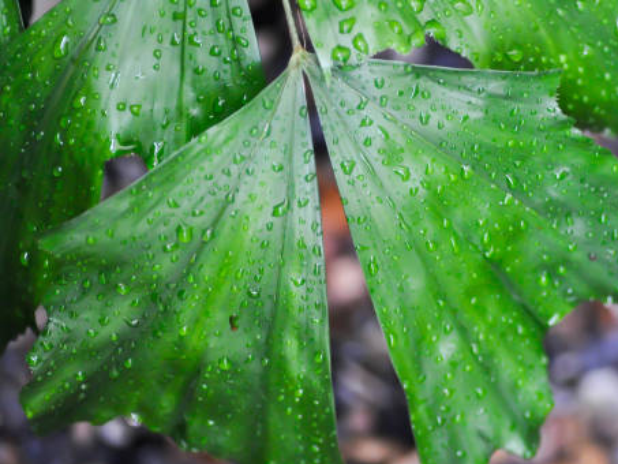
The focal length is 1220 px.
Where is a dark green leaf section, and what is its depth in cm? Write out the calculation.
Position in the image: (479, 242)
Edges: (446, 70), (524, 455)
Span in the image = √((524 − 446)² + (455 − 70)²) = 393 px
Actual span ≈ 10.5 cm
Distance = focal length × actual span ÷ span in the image = 1220 × 10.5 ÷ 393 = 32.6 cm
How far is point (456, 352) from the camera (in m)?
0.329
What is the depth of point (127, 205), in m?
0.312
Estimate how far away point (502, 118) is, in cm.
32.2
